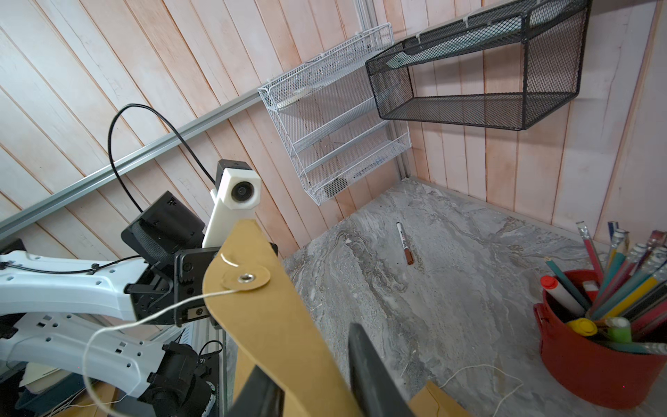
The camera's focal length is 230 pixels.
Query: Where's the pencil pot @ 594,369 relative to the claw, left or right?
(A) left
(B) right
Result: B
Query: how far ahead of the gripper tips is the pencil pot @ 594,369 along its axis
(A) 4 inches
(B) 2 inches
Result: A
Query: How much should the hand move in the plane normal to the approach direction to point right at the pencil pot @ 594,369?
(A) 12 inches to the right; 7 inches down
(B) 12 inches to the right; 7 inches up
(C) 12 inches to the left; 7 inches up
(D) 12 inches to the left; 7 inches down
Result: A
